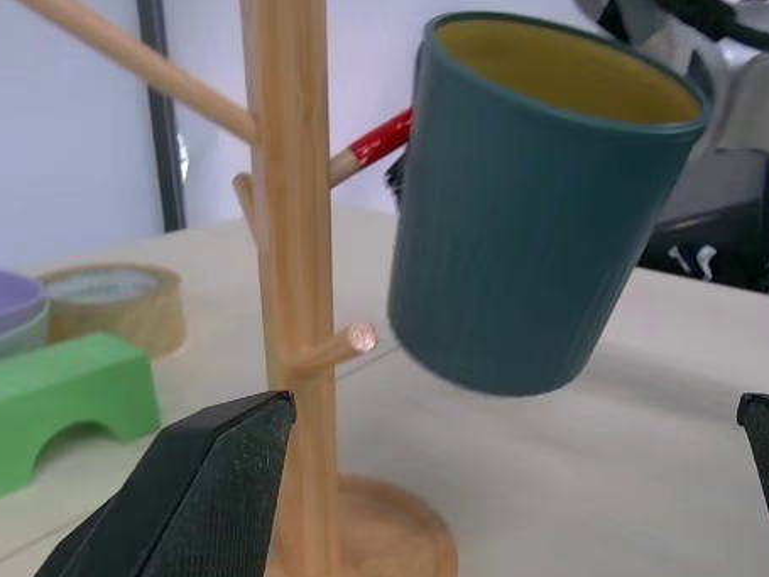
Operator: Check whether the mug measures more than 1.6 in from side to side.
Robot: yes
Operator: Estimate the actual length of the mug. (in inches) Tell me briefly.
Robot: Around 4.8 in long.
